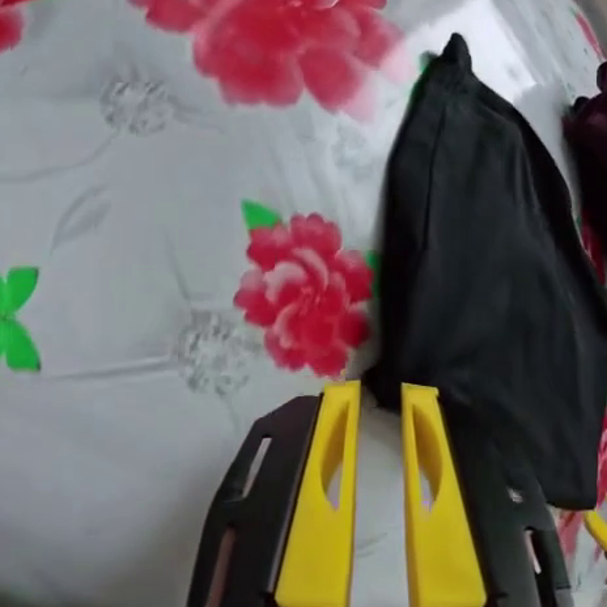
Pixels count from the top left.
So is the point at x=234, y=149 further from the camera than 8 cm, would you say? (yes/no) Yes.
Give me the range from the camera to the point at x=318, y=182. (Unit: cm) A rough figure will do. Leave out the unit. 23
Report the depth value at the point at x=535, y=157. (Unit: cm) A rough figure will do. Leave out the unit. 39
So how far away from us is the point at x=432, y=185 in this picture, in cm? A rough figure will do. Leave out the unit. 27
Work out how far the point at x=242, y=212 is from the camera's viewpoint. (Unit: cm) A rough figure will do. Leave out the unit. 20
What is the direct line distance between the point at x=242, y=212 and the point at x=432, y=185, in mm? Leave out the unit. 154
